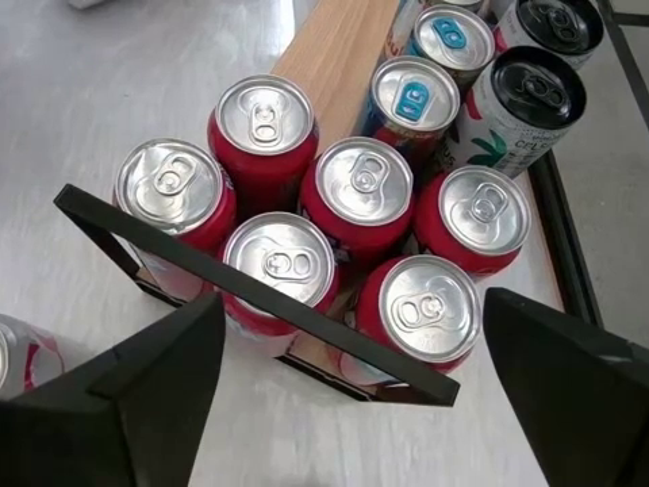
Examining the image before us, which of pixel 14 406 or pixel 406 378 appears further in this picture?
pixel 406 378

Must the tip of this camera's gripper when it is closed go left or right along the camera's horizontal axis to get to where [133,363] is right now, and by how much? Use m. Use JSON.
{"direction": "left", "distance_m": 0.037}

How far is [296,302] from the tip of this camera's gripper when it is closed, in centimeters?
8.8

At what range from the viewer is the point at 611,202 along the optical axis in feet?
4.793

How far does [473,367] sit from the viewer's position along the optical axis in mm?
375

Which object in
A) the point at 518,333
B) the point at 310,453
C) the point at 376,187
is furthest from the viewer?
the point at 310,453

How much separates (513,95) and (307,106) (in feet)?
0.361

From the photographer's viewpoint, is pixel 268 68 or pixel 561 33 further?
pixel 268 68

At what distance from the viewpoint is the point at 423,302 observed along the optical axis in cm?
21.1

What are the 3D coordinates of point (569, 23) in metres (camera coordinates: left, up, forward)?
(-0.144, 0.129, 0.257)

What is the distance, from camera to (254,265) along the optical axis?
214 mm

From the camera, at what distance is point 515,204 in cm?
24.7

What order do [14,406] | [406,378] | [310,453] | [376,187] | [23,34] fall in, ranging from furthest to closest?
[23,34] → [310,453] → [376,187] → [406,378] → [14,406]

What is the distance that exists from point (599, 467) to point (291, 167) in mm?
196

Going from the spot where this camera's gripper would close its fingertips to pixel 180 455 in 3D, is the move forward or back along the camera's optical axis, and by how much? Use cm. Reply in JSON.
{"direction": "back", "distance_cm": 3.2}

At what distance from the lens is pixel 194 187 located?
0.221 meters

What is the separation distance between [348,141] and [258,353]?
193 millimetres

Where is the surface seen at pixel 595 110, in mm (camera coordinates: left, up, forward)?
(-981, 483, 1593)

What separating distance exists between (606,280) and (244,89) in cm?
144.8

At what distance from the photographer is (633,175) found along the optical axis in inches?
59.62

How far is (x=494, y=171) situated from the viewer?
0.822 feet

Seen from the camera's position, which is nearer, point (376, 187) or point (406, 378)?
point (406, 378)

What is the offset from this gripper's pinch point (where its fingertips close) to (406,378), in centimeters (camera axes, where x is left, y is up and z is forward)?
(-2.9, -4.2, 8.4)

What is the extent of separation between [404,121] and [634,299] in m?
1.443

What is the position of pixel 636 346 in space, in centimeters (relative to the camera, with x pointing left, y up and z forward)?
(-5.6, -1.9, 8.0)

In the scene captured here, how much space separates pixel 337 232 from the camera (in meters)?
0.230

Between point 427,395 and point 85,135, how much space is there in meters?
0.372
